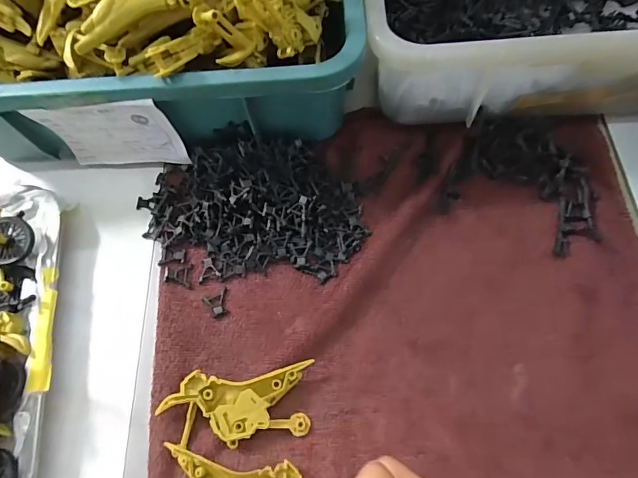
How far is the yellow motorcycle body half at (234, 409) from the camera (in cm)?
29.3
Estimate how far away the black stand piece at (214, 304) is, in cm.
32.7
